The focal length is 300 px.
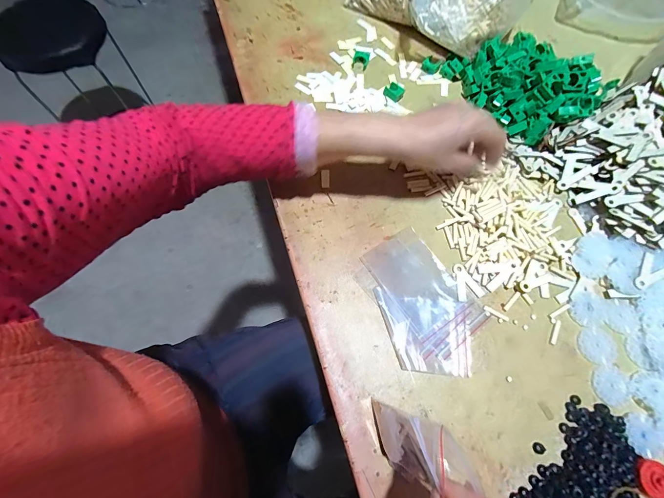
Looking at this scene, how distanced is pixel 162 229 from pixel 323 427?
861 millimetres

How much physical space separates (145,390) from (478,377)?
318 mm

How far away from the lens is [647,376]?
323 mm

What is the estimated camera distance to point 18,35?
783mm

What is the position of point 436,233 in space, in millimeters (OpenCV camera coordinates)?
(132, -20, 383)

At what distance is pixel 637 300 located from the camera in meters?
0.35

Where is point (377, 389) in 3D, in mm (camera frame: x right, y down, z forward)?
(47, 146, 315)

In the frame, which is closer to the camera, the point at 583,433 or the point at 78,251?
the point at 78,251

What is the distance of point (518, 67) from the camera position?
1.433 feet

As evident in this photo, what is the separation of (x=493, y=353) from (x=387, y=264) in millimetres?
150

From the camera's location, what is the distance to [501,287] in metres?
0.36

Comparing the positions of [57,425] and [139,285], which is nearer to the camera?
[57,425]

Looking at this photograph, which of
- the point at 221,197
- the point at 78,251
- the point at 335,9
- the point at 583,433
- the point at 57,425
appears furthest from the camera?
the point at 221,197

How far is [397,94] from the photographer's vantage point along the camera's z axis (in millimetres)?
455

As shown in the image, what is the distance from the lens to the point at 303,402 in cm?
40.8

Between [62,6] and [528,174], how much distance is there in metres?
1.20

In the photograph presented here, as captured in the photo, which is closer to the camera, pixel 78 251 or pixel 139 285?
pixel 78 251

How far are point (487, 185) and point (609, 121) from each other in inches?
7.16

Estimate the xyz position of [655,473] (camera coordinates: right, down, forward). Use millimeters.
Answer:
(307, 213, 288)

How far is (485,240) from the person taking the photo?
0.37 metres

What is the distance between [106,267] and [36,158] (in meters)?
1.03

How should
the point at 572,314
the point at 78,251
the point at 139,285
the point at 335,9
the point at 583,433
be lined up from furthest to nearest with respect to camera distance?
the point at 139,285, the point at 335,9, the point at 572,314, the point at 583,433, the point at 78,251

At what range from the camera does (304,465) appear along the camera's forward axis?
0.89 m
